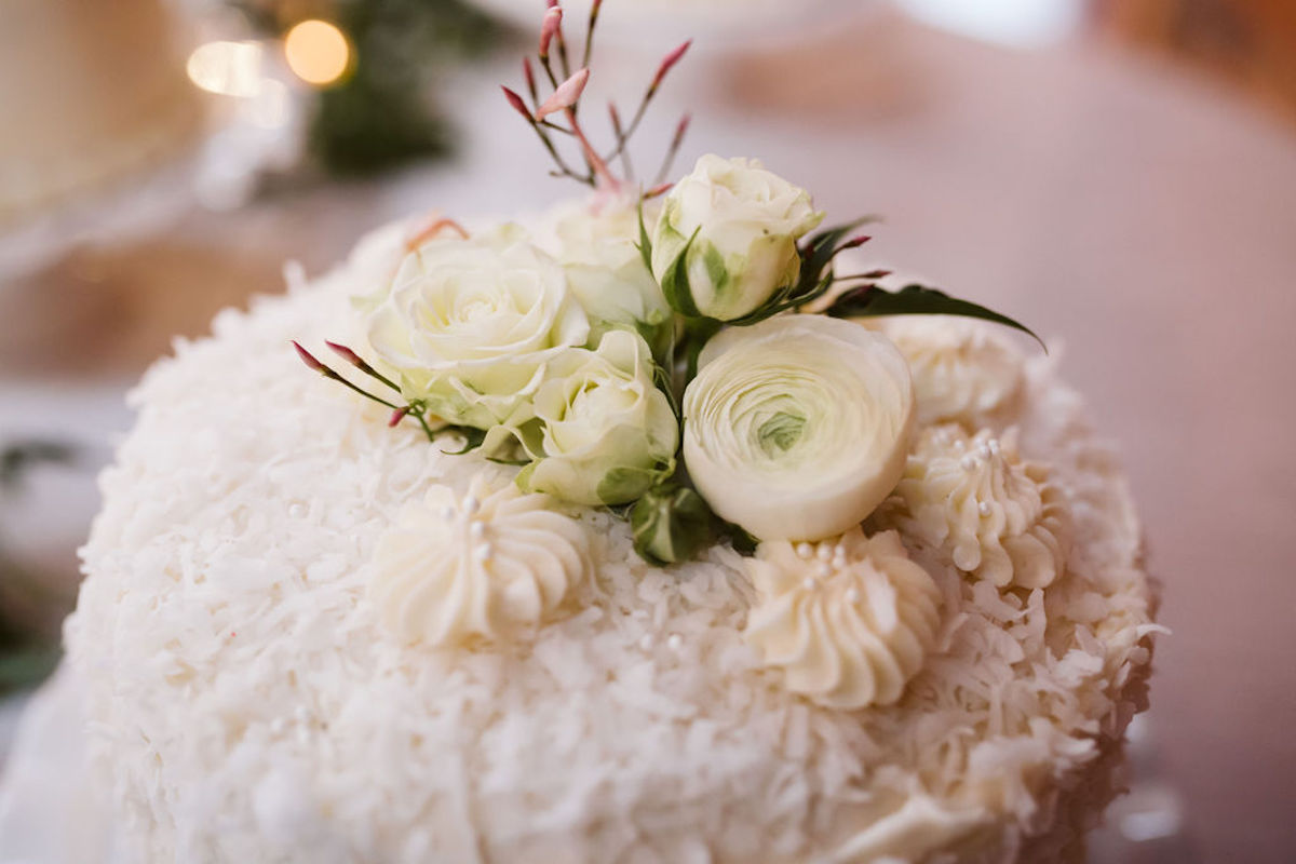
**What's the straight distance from the green leaf at (915, 306) over to the buttercream swirl at (475, 565) in metres? Roughly is fine. Answer in JSON.**
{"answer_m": 0.11}

**Measure the green leaf at (915, 306) for me, longest side. [metres] Roughly is fine. Answer in JSON.**
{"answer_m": 0.04}

**What would the buttercream swirl at (475, 565) measure tip to tip in metres? Roughly is fine. Answer in JSON.**
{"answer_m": 0.04}

**How much distance separates the camera from the green leaf at (915, 306) in metres? Roughly is fine. Answer in JSON.**
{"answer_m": 0.34}

**Depth estimate for the buttercream swirl at (475, 565), please. [metres] Roughly is fine. Answer in JSON.**
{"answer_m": 0.30}

